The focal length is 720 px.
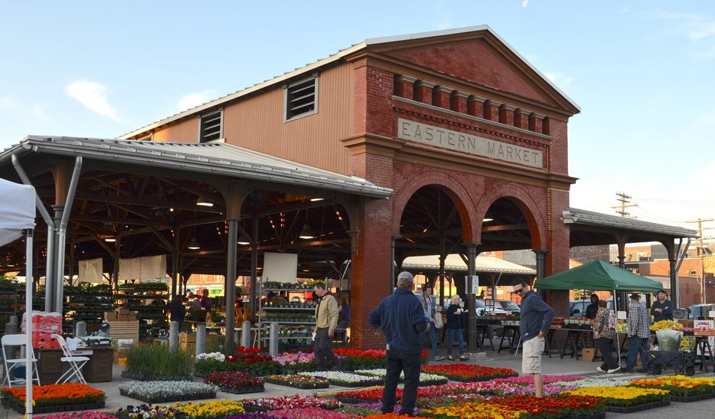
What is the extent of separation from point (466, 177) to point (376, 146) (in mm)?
3509

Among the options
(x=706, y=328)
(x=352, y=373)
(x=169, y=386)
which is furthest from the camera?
(x=706, y=328)

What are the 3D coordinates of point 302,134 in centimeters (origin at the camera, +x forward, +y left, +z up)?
(2050, 154, 214)

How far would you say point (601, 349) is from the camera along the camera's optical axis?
1650 cm

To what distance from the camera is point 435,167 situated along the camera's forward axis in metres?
19.8

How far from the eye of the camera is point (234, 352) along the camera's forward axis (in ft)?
47.1

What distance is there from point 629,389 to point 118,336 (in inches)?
490

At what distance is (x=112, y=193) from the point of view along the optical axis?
72.3 ft

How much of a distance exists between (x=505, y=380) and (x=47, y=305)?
823 centimetres

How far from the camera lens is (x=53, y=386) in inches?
400

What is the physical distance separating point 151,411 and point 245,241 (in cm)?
1714

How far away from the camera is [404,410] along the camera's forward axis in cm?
880

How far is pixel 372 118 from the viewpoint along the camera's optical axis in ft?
60.5

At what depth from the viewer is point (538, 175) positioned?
22.7 m

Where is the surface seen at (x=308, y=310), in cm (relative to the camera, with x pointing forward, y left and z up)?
(1827, 124, -254)

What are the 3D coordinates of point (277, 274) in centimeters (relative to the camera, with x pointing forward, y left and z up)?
(1975, 219, -177)

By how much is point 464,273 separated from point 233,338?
98.5 feet

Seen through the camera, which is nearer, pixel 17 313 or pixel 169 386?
pixel 169 386

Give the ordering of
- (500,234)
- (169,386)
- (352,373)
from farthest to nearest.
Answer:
(500,234) > (352,373) > (169,386)

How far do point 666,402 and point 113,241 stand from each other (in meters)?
23.0

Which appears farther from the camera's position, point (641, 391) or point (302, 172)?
point (302, 172)

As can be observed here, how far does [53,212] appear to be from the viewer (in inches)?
923

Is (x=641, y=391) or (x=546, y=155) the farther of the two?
(x=546, y=155)
